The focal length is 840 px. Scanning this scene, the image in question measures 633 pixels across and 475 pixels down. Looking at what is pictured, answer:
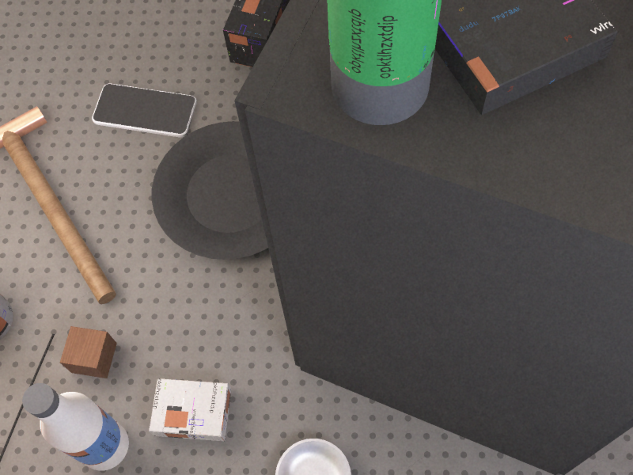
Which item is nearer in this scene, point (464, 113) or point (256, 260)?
point (464, 113)

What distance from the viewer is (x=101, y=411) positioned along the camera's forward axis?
912mm

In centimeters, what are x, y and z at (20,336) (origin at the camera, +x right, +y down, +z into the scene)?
(-37.7, 12.7, 106.8)

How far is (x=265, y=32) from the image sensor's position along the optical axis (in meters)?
1.16

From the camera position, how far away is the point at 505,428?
0.89 metres

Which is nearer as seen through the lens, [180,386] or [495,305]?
[495,305]

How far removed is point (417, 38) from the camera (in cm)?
43.4

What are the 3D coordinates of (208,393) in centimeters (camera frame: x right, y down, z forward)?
(-12.9, 18.6, 99.6)

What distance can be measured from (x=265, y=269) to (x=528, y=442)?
0.40 m

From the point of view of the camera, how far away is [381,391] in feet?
3.15

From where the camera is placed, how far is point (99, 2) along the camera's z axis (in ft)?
4.23

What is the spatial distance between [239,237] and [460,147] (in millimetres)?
642

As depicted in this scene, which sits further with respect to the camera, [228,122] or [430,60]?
[228,122]

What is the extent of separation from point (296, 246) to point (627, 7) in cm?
29.9

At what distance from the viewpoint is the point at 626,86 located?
504 mm

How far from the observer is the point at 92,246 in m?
1.12

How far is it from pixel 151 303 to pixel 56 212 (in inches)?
7.11
